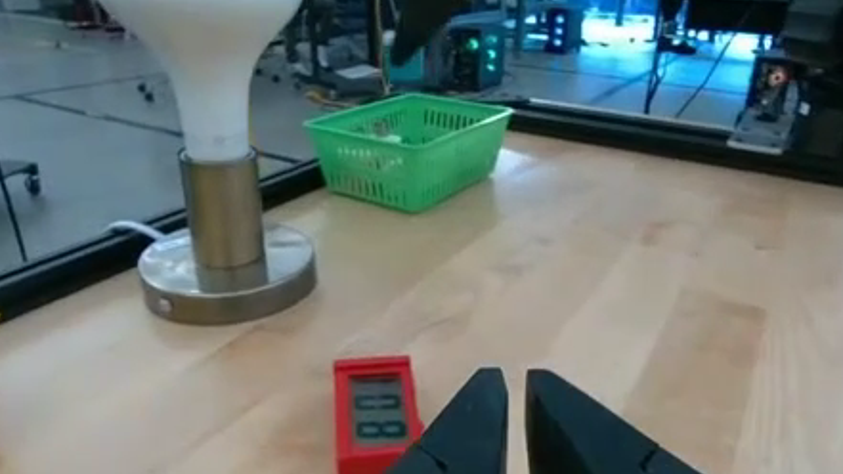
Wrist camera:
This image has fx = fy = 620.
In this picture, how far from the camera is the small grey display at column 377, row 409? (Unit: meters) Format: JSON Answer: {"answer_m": 0.250}
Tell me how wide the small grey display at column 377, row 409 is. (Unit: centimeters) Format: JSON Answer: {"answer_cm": 2.1}
